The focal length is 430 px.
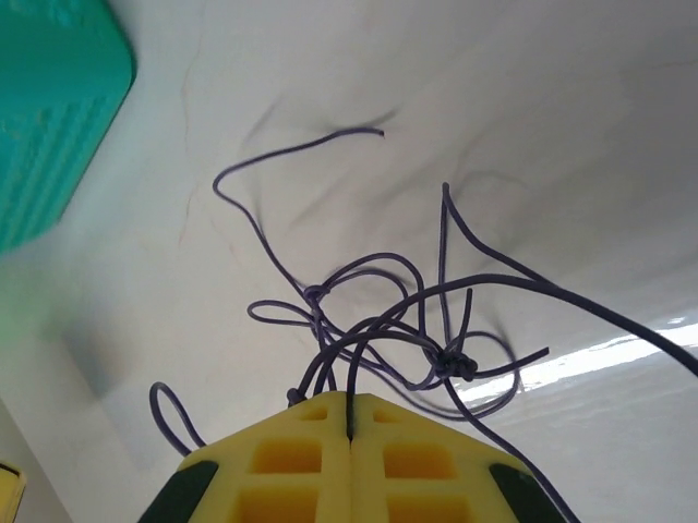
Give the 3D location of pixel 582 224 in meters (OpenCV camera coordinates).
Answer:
(0.067, -0.010, 0.120)

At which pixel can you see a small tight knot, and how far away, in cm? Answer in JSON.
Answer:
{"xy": [453, 365], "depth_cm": 15.4}

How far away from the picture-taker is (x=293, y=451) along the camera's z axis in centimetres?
7.3

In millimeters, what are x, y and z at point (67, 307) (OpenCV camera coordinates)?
(-242, 40, 367)

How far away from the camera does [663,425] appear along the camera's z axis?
12.5 centimetres

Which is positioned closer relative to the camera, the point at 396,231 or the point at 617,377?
the point at 617,377

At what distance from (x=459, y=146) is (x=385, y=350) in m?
0.087

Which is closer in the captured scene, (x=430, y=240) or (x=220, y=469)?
(x=220, y=469)

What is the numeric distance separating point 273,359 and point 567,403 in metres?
0.138

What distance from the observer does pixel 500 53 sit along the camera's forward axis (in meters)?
0.118

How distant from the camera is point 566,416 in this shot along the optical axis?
141 mm

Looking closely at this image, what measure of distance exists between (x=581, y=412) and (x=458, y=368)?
41 millimetres

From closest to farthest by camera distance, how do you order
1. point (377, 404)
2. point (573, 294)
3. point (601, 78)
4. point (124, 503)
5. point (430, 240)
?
point (377, 404) < point (601, 78) < point (573, 294) < point (430, 240) < point (124, 503)

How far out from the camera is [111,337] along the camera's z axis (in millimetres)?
333

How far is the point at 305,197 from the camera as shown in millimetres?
175

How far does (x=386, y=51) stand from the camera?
13.6cm

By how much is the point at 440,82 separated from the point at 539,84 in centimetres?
2.9

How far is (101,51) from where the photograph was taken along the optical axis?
0.192 meters
